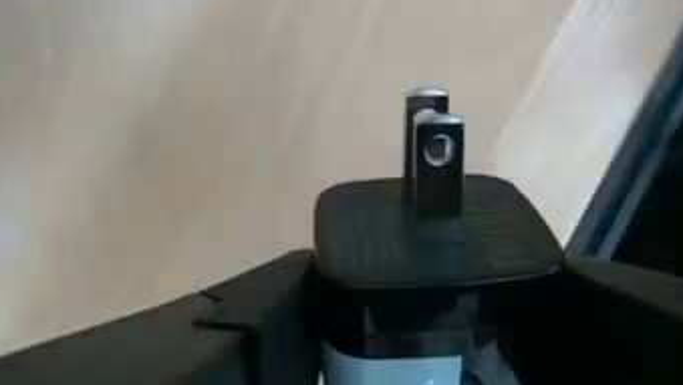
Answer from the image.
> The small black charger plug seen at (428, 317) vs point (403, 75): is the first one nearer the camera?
Yes
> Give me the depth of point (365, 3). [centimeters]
18.6
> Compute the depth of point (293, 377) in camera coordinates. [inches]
3.1
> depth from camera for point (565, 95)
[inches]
8.7
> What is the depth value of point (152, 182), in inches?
6.7
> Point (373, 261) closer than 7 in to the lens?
Yes
